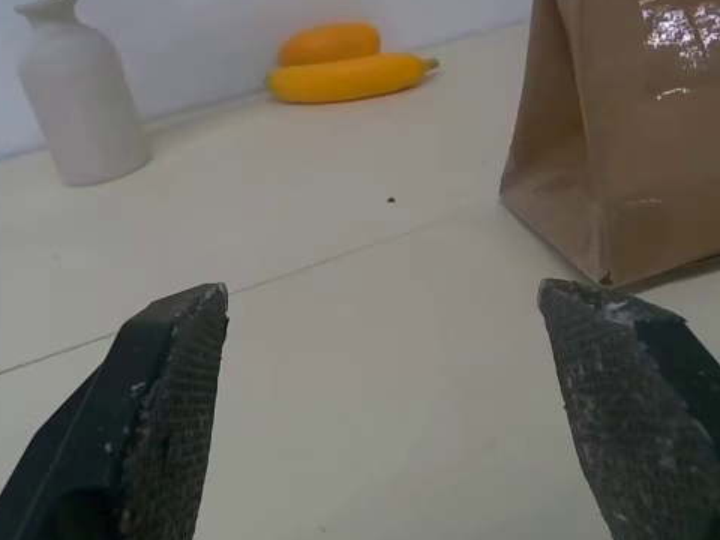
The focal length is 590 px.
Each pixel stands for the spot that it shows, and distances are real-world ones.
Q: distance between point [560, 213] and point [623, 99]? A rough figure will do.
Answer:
57mm.
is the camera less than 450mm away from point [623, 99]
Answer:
Yes.
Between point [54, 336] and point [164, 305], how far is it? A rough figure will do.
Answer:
244mm.
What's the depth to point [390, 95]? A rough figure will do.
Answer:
578mm.
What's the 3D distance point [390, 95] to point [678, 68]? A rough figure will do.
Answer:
368mm.
